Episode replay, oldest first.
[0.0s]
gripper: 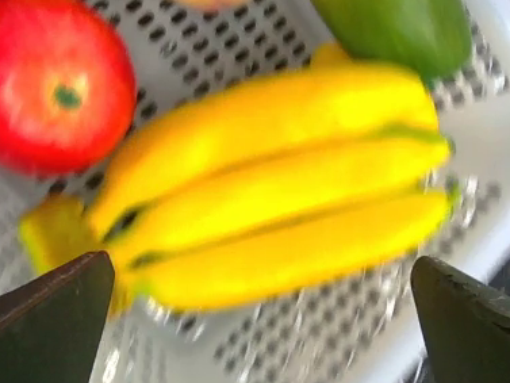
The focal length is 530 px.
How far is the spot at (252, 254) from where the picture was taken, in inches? 9.7 inches
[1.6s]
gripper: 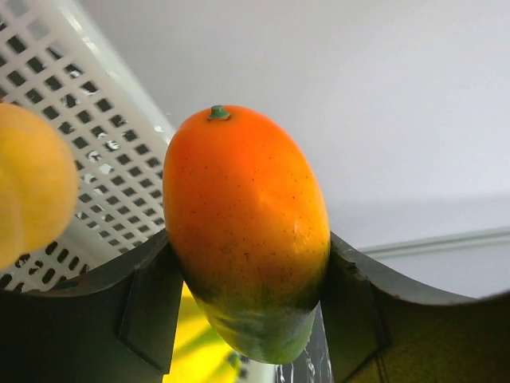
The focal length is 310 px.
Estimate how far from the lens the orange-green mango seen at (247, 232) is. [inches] 3.6 inches
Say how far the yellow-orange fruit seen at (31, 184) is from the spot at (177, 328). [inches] 4.0 inches
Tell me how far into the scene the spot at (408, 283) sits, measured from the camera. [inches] 3.2 inches
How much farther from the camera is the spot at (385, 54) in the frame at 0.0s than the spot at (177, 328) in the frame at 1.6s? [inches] 2.5 inches
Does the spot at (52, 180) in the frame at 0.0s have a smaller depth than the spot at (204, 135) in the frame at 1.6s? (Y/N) N
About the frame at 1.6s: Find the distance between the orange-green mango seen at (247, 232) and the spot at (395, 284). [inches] 1.6 inches
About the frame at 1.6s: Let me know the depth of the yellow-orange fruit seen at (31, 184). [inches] 5.1 inches
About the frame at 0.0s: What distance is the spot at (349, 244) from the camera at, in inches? 9.7 inches
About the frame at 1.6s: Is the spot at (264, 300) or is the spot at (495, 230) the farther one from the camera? the spot at (495, 230)
